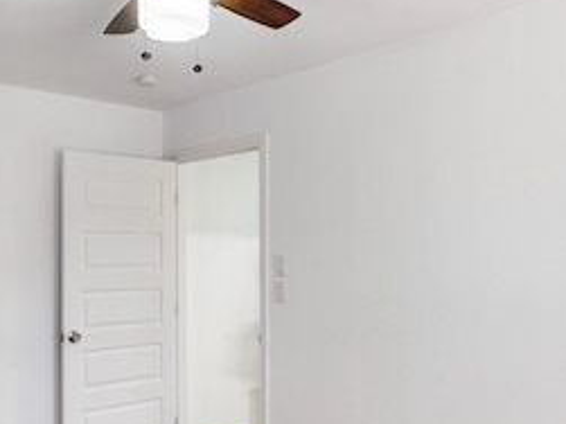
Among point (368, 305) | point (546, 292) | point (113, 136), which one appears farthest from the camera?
point (113, 136)

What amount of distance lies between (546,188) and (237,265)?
2637 mm

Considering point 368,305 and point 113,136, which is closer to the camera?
point 368,305

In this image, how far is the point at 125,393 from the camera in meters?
3.96

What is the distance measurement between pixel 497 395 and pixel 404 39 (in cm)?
162

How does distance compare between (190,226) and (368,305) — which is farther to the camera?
(190,226)

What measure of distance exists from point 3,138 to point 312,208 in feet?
5.79

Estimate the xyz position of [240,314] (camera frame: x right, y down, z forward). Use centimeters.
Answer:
(-35, 80, 511)

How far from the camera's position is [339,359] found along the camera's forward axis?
347 centimetres

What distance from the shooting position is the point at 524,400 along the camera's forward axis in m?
2.91

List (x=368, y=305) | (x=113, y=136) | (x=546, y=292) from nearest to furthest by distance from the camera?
(x=546, y=292) → (x=368, y=305) → (x=113, y=136)

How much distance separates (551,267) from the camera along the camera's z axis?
287cm

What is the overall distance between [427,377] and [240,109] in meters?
1.81

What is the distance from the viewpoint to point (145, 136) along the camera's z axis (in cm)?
434

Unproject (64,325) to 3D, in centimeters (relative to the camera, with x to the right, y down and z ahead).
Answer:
(-128, 67, 367)

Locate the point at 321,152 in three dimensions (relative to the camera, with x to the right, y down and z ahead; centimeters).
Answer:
(17, -30, 361)

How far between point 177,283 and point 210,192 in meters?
0.88

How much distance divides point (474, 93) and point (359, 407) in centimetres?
155

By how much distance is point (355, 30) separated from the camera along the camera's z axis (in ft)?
10.2

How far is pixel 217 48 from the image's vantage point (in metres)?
3.22

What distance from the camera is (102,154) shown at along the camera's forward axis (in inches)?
155

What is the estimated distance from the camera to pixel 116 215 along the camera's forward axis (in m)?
3.97

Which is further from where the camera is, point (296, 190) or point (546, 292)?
point (296, 190)
